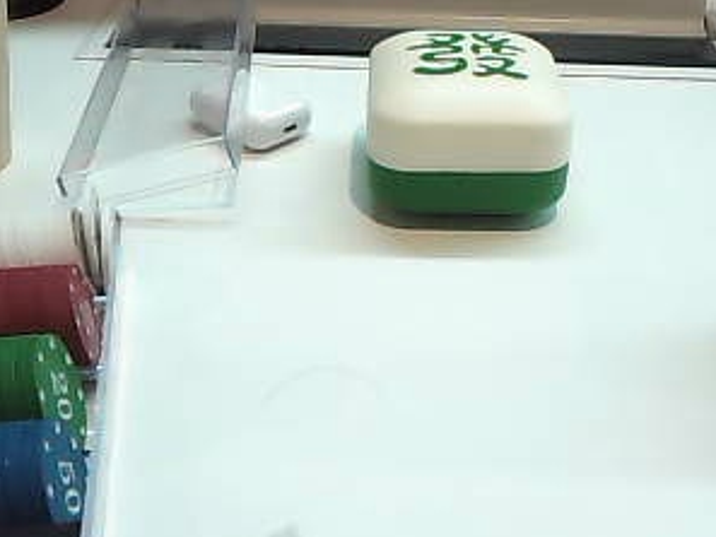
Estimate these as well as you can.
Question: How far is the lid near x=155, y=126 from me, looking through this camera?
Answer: Estimated at 0.553 m.

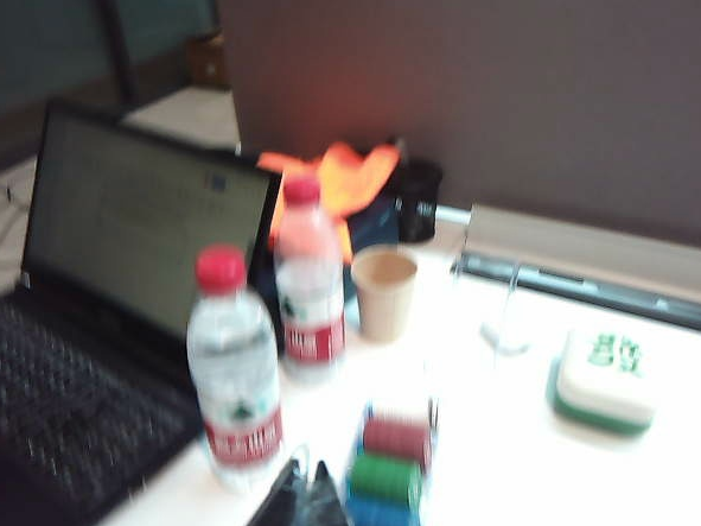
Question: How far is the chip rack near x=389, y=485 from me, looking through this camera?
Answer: Estimated at 0.424 m.

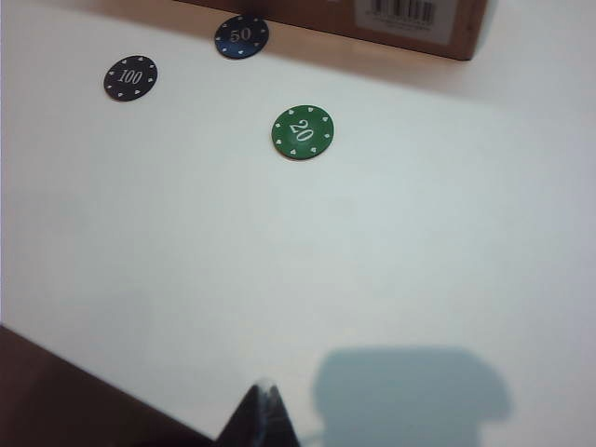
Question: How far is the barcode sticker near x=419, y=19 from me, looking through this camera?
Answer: Estimated at 0.252 m.

